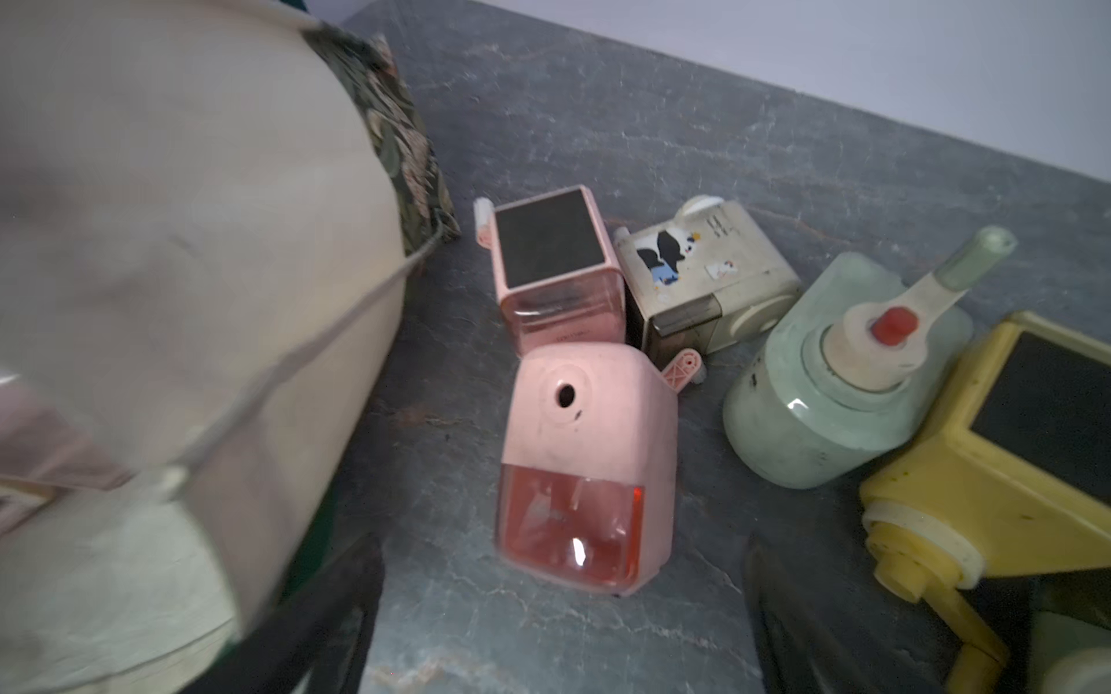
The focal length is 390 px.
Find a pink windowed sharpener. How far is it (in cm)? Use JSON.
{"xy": [557, 270], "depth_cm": 16.3}
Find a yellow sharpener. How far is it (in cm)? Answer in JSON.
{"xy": [989, 502], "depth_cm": 12.1}
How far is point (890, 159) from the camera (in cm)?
26.3
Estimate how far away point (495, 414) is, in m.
0.219
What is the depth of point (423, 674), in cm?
17.0
